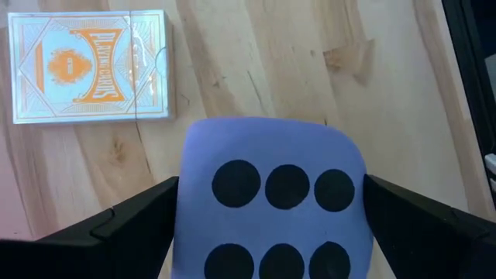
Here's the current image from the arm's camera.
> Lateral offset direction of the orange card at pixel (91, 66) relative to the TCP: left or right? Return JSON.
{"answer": "left"}
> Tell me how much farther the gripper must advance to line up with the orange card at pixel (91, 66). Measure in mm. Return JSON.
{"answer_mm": 50}
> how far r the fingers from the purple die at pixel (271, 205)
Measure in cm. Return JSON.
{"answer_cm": 1.1}
